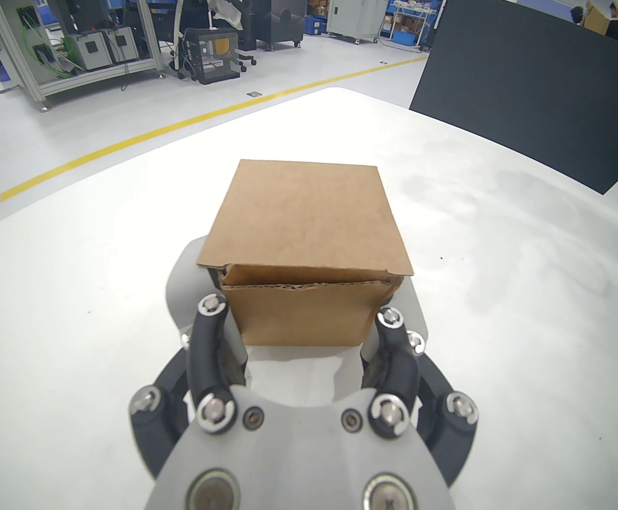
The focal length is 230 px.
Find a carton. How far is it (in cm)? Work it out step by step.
Pixel: (305, 228)
Edges: (201, 250), (408, 258)
Size in pixels = √((408 − 201)² + (258 − 250)²) = 207 px
Physical size ≈ 8.6 cm
Depth = focal length × physical size / size in pixels = 230 × 8.6 / 207 = 9.6 cm
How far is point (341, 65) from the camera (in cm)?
315.2
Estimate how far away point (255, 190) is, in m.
0.122
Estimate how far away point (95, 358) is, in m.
0.140
